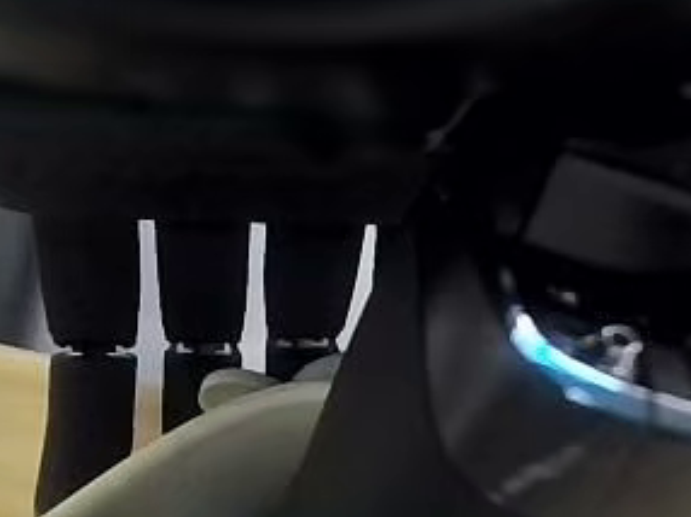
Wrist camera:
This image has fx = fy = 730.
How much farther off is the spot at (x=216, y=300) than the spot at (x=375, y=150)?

About 8.5 centimetres.

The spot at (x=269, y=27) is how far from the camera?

About 5.1 centimetres.

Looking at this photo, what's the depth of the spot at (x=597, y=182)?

About 5.4 centimetres.

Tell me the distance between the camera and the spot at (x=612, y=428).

About 4.9 centimetres.

